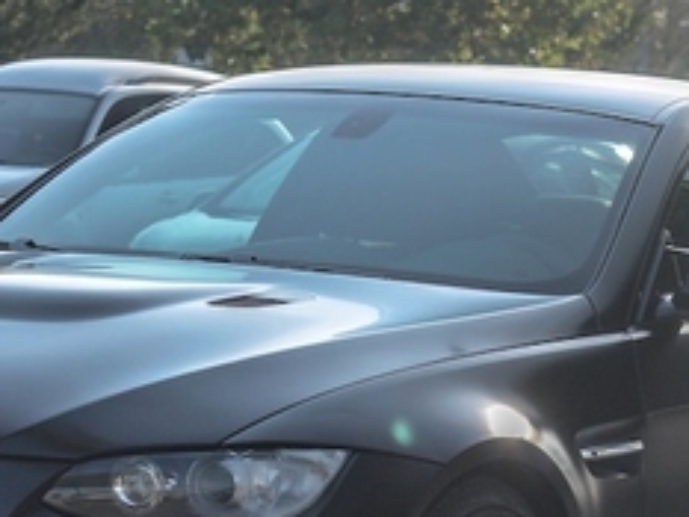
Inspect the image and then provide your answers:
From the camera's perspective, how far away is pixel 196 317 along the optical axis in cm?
640

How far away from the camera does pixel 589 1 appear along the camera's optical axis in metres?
47.6

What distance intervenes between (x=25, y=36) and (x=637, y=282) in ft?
193

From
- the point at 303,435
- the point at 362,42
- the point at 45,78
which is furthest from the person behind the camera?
the point at 362,42

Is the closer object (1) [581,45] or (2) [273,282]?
(2) [273,282]

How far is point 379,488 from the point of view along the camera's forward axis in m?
6.00

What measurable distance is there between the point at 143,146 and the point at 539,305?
4.68 ft

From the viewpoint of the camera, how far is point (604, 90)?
768cm

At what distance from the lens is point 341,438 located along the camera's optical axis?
6.01 m

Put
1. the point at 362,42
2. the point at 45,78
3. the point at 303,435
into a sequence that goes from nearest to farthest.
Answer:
the point at 303,435 → the point at 45,78 → the point at 362,42

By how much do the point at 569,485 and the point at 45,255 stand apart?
137 cm

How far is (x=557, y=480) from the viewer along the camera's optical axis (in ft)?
21.2

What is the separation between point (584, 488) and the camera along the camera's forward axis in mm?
6565

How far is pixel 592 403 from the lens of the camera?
262 inches

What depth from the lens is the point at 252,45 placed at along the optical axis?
152 feet

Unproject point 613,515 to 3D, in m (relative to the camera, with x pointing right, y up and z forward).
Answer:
(0.52, -0.50, 6.65)

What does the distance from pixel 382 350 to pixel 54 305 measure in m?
0.65

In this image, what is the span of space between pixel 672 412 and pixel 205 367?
1.21 m

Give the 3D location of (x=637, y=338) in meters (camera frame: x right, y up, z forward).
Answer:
(0.59, -0.16, 6.89)

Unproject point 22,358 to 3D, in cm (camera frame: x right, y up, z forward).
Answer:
(-58, -18, 617)

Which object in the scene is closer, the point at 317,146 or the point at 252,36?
the point at 317,146

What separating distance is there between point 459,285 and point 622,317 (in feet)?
1.11

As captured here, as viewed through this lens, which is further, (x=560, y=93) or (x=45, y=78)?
(x=45, y=78)
